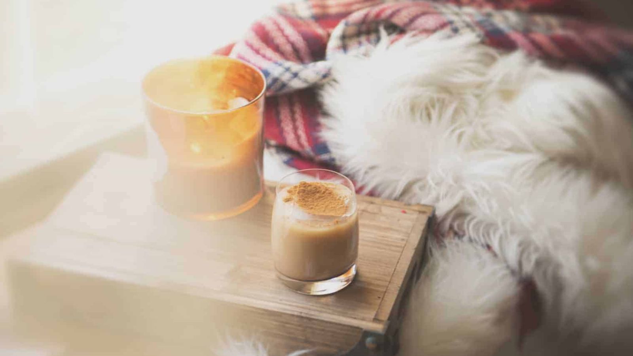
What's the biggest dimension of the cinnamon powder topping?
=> 0.048 m.
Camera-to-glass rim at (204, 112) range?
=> 0.799 m.
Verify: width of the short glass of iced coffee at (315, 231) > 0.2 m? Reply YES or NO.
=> NO.
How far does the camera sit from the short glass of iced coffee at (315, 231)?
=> 0.751 m.
